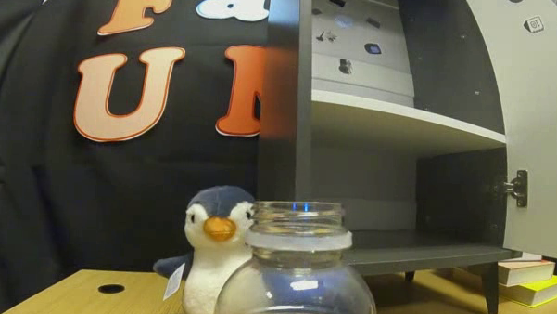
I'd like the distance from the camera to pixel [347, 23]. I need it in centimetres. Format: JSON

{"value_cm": 68.6}

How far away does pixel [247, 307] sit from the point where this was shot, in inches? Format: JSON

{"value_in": 3.5}

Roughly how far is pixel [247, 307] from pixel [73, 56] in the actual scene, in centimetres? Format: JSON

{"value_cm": 96.3}

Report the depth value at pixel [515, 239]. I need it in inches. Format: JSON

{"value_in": 12.5}

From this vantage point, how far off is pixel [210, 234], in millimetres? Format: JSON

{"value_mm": 324}

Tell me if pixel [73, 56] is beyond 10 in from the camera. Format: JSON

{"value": true}

